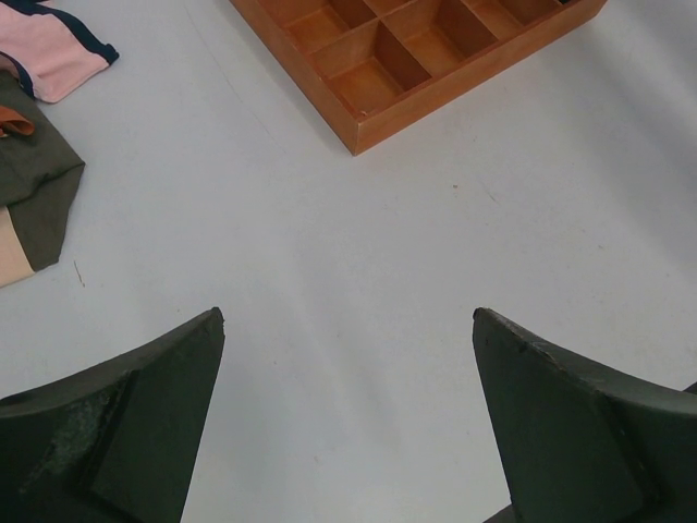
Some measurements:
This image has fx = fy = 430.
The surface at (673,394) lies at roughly 2.9 inches from the camera.
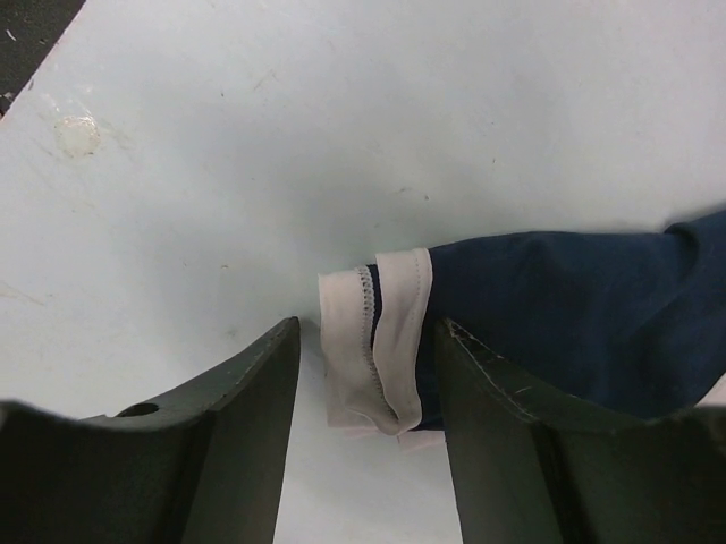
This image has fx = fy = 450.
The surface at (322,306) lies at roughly 5.4 inches from the camera.
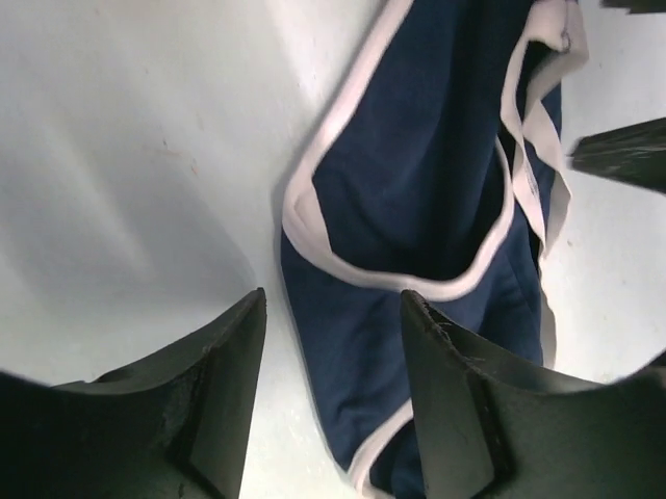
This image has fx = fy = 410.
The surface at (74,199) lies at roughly 4.8 inches from the camera.
